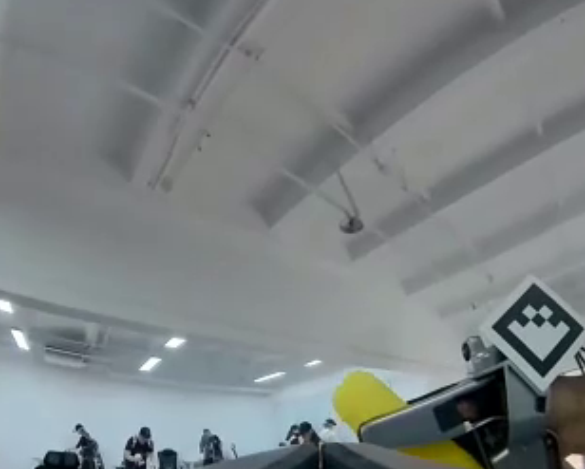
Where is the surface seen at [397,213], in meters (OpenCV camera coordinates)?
(1.283, -0.288, 3.443)

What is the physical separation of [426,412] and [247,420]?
20.317ft

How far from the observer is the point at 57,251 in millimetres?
1731

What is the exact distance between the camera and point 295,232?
3346 mm

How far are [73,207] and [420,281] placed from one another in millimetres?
4594

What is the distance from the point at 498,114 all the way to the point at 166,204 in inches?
123.78

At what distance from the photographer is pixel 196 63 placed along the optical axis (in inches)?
68.26

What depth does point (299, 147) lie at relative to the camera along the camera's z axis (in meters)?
2.579

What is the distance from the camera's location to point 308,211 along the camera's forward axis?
310.6 centimetres

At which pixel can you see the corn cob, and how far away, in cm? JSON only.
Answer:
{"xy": [367, 399], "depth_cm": 20.7}

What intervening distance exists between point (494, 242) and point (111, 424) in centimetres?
749.9

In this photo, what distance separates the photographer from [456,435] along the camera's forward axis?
0.151 metres

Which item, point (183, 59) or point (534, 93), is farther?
point (534, 93)

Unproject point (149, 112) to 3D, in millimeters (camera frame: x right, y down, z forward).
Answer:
(-1048, -929, 2044)

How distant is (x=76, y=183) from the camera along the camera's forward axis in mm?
2063

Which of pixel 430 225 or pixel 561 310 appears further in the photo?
pixel 430 225

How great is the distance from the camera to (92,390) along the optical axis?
443.1 centimetres

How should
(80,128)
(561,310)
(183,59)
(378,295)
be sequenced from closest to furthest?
(561,310) < (183,59) < (80,128) < (378,295)
